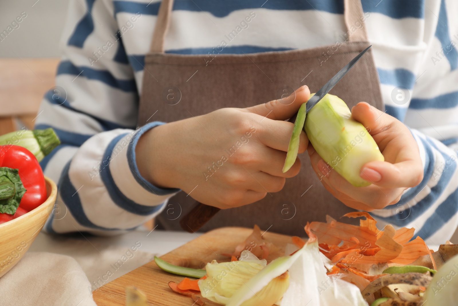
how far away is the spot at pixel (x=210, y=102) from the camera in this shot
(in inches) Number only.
19.4
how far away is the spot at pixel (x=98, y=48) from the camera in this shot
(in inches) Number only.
20.7
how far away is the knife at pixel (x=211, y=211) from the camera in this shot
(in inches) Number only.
16.8
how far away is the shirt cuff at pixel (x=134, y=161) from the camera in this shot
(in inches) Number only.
16.4
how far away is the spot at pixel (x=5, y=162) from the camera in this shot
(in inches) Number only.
14.9
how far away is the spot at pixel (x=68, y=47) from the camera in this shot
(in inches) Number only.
21.3
